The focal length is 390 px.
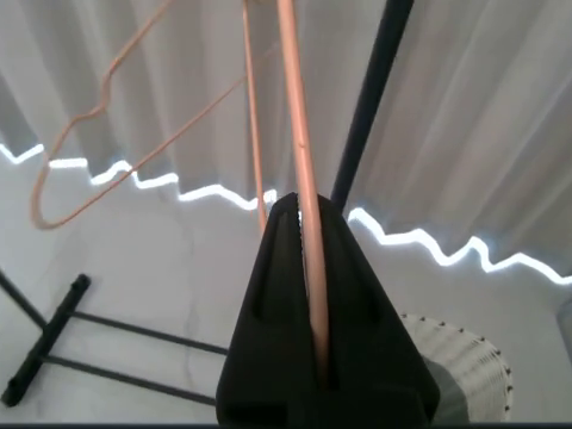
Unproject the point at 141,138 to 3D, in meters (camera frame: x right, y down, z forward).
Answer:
(-0.503, -0.263, 1.310)

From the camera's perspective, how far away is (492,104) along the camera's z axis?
0.933 m

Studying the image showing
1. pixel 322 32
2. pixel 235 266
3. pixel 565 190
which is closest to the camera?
pixel 322 32

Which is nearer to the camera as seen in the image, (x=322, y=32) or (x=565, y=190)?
(x=322, y=32)

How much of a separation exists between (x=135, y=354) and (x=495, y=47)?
3.931ft

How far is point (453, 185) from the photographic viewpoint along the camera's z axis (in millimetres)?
1182

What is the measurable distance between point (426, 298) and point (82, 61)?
4.368 ft

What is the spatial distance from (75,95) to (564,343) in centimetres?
178.1

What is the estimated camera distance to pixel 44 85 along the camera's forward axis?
1207 millimetres

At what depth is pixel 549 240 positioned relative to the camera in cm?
120.9

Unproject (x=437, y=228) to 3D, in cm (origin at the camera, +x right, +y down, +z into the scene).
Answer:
(52.4, 4.7, 135.0)

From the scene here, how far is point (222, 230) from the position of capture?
137.2 centimetres

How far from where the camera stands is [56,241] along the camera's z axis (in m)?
1.287

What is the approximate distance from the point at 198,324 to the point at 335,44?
0.871m

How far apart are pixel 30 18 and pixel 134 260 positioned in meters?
0.761

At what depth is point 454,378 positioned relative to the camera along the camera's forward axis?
2.783 feet

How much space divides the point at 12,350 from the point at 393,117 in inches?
49.78

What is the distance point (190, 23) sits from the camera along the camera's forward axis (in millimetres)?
978

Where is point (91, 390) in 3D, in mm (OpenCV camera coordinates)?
(-536, 484, 1023)

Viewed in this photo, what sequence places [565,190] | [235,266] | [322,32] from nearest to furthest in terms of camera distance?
[322,32]
[565,190]
[235,266]

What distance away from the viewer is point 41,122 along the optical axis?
53.01 inches

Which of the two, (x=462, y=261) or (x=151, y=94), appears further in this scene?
(x=462, y=261)
